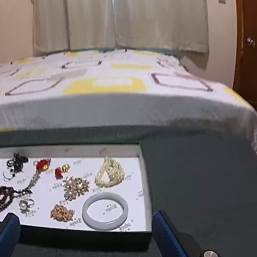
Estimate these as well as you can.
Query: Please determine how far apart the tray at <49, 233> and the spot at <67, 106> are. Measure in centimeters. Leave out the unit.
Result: 41.2
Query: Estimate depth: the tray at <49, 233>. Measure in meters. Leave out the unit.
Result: 0.218
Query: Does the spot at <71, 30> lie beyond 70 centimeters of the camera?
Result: yep
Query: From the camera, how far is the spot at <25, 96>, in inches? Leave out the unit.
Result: 23.9
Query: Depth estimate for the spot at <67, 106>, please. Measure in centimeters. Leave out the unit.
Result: 57.0
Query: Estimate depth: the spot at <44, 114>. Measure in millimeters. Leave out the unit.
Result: 573
